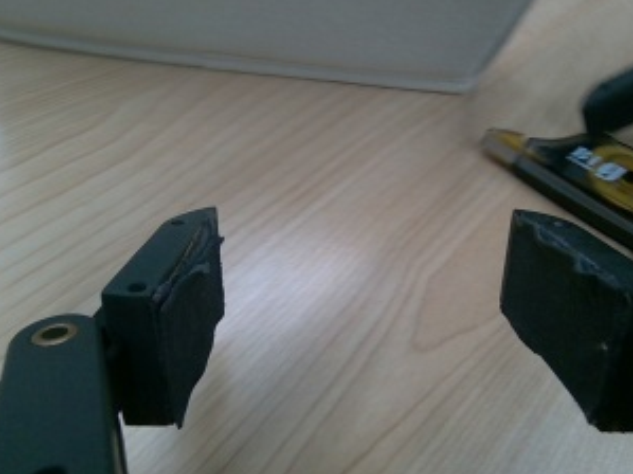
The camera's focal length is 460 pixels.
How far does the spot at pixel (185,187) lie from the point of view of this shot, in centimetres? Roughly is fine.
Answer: 15cm.
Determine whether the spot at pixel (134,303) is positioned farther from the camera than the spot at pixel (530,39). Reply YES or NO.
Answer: NO.
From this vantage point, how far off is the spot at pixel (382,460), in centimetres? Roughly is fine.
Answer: 11cm.
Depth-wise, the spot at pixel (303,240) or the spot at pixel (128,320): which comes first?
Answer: The spot at pixel (128,320).
